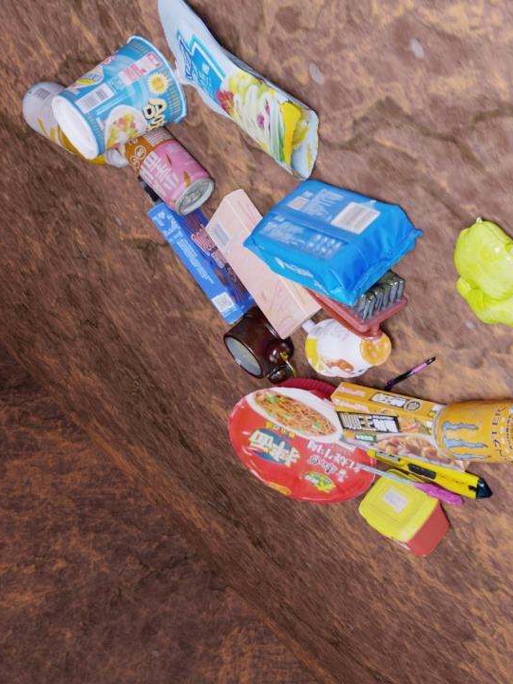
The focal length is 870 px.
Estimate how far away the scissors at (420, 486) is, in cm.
100.5
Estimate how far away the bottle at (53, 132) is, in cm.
107.9
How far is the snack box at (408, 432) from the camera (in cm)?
94.0
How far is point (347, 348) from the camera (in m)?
0.88
